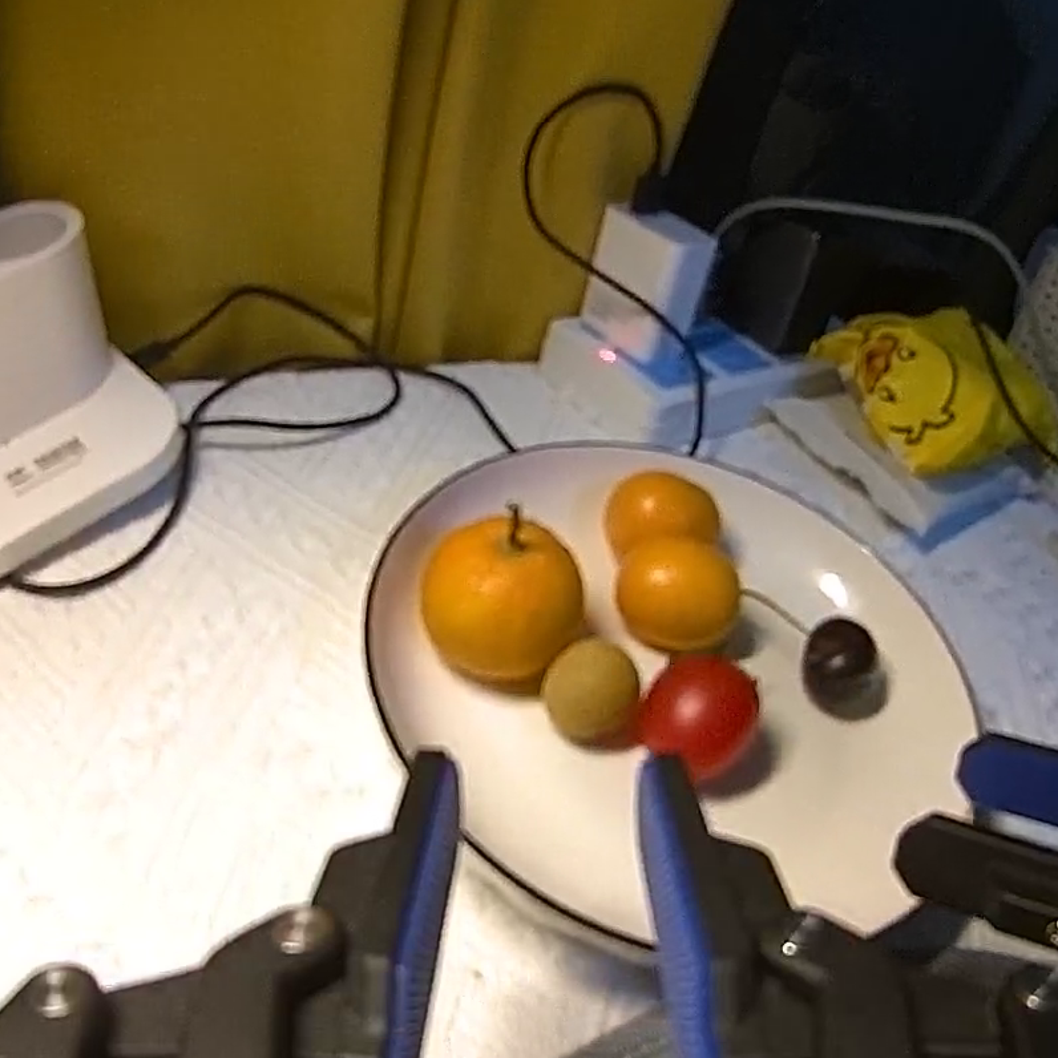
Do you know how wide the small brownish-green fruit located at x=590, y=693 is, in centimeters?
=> Roughly 2.5 centimeters.
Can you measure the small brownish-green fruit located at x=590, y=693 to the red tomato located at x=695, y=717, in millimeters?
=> Just about 27 millimeters.
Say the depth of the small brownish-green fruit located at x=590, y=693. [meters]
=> I'd say 0.201 meters.
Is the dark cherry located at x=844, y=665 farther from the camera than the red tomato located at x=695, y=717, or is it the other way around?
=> It would be the dark cherry.
